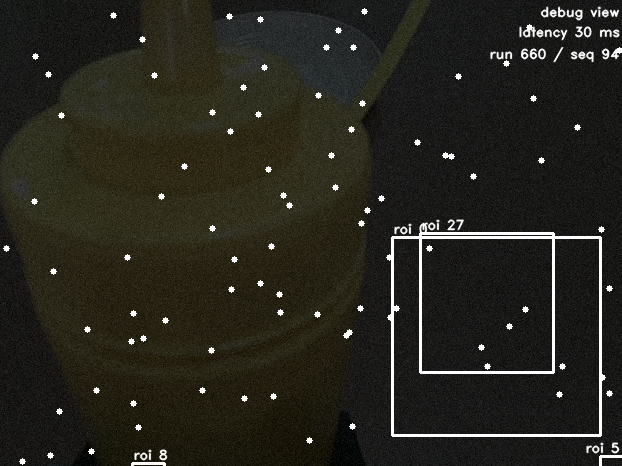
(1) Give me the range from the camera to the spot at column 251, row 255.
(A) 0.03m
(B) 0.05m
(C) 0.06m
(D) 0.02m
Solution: C
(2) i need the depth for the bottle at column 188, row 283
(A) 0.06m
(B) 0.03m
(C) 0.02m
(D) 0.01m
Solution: A
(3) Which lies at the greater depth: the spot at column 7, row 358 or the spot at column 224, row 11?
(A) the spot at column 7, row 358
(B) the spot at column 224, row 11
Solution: B
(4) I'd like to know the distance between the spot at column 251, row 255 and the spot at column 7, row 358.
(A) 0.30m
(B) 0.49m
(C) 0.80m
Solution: A
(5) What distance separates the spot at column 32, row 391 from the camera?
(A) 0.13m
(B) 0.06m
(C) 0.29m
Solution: C
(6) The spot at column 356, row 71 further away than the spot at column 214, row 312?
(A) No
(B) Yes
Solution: B
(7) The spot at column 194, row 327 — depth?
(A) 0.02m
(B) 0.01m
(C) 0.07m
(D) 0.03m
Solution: C
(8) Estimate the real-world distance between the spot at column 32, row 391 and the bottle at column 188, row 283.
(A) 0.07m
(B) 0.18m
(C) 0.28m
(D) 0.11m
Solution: C
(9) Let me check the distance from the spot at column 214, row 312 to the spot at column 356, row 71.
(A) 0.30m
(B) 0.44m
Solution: B
